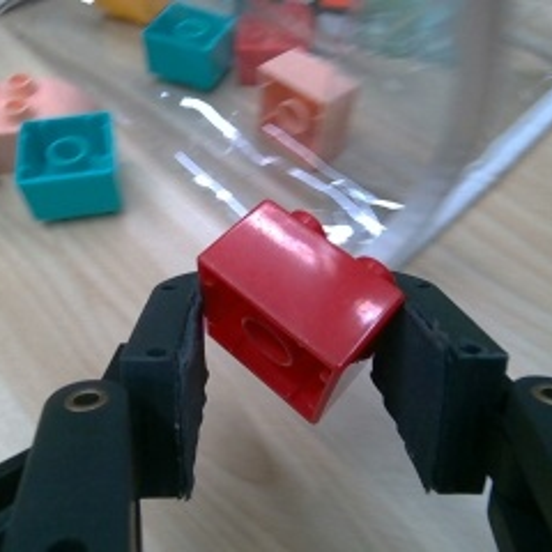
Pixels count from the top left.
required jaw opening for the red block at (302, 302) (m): 0.03
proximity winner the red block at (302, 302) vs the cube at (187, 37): red block
